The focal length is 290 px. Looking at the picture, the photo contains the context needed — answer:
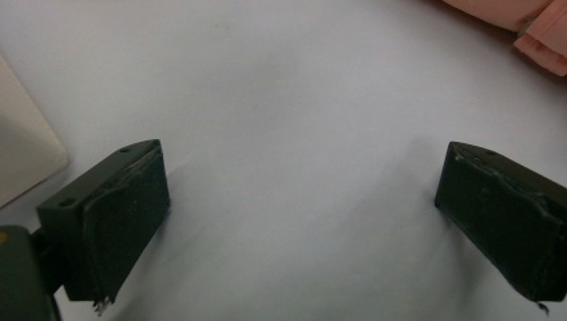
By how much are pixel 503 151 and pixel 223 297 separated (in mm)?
111

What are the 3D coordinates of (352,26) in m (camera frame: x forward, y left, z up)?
(0.135, -0.033, 0.063)

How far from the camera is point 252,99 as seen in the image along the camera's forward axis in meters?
0.12

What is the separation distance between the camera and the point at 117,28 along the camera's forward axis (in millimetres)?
129

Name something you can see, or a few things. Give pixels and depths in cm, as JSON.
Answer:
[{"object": "white box", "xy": [22, 157], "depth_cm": 8.5}]

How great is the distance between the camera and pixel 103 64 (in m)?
0.12

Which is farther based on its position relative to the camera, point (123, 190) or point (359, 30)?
point (359, 30)

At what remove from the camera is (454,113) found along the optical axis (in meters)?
0.12

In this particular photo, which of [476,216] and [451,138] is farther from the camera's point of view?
[451,138]

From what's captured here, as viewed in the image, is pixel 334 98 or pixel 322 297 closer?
pixel 322 297

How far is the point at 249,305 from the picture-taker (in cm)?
8.6

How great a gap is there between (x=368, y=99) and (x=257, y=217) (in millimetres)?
66

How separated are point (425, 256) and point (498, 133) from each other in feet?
0.20

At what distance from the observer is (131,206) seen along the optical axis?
67 millimetres

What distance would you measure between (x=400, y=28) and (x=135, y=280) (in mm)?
148

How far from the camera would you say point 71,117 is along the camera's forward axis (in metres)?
0.11

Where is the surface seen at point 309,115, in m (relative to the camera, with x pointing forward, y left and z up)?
(0.114, -0.011, 0.017)

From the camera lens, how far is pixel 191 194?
0.10 meters
